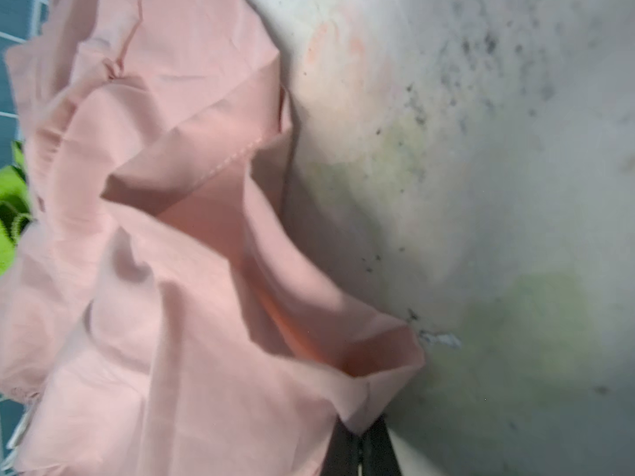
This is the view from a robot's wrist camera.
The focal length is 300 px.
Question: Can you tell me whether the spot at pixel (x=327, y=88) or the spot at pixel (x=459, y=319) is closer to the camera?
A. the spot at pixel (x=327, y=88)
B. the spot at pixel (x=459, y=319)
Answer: B. the spot at pixel (x=459, y=319)

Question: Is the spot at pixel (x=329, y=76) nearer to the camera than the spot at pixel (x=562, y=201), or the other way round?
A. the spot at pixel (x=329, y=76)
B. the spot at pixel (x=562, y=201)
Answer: B. the spot at pixel (x=562, y=201)

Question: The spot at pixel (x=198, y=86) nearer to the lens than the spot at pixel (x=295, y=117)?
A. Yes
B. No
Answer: B. No

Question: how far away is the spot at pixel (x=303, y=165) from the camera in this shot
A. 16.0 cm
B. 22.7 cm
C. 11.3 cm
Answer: C. 11.3 cm

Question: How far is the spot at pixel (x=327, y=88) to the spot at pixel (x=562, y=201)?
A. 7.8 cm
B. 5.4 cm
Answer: A. 7.8 cm

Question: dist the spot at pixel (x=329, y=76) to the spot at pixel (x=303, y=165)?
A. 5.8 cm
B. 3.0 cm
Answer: B. 3.0 cm

